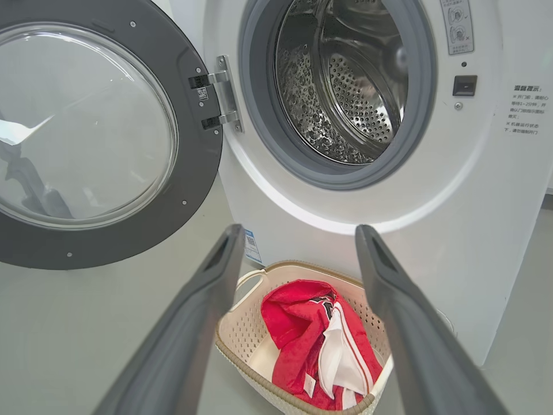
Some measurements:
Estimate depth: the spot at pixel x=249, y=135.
About 59 centimeters
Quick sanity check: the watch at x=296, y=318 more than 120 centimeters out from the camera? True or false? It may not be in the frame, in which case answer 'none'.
none
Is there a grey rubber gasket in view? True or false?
True
